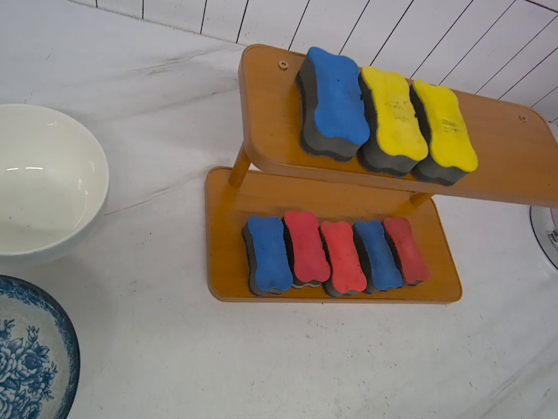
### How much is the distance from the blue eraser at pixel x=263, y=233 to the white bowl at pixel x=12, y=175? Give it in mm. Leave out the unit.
224

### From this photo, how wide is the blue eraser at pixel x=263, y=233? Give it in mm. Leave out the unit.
36

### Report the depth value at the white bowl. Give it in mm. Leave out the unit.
285

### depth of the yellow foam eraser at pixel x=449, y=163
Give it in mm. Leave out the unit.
215

